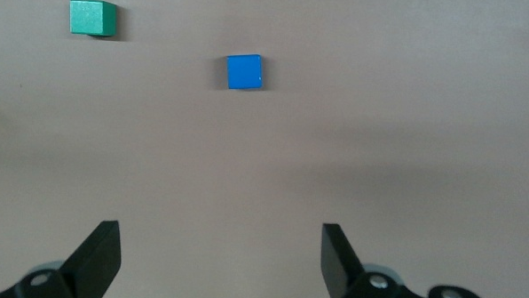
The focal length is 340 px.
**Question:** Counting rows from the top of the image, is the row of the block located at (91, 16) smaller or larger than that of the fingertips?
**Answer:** smaller

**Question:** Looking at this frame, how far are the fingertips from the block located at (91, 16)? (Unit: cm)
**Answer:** 43.8 centimetres

